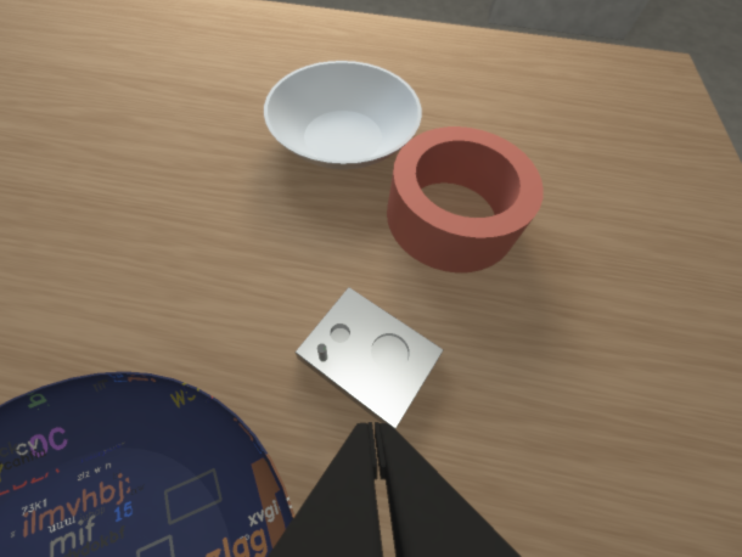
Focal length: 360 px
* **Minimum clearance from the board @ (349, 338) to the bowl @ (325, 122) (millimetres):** 100 millimeters
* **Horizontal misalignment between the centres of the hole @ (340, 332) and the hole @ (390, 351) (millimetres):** 35 millimeters
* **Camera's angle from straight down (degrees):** 28°
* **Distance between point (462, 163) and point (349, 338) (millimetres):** 176 millimeters
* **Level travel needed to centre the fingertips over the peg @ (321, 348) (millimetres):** 55 millimeters
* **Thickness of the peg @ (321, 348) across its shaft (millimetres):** 6 millimeters
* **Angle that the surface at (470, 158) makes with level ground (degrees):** 90°
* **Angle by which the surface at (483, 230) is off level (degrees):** 1°
